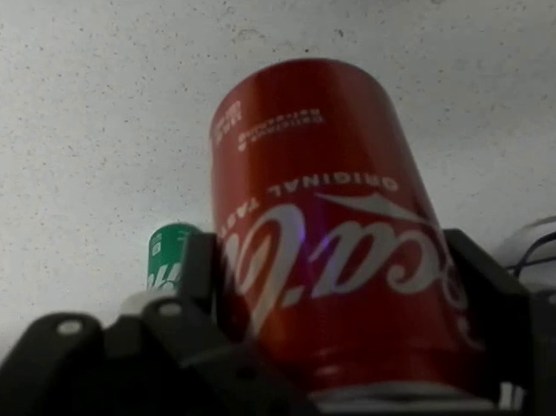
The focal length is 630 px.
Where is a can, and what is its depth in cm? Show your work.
Location: (319, 144)
Edges: (228, 285), (434, 211)
Apparent size = √((434 - 228)² + (285 - 211)²) = 219 px
Real size ≈ 5.2 cm
Depth = focal length × real size / apparent size = 630 × 5.2 / 219 = 15.0 cm
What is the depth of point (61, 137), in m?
0.543
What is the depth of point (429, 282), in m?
0.130
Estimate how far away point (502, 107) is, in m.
0.548
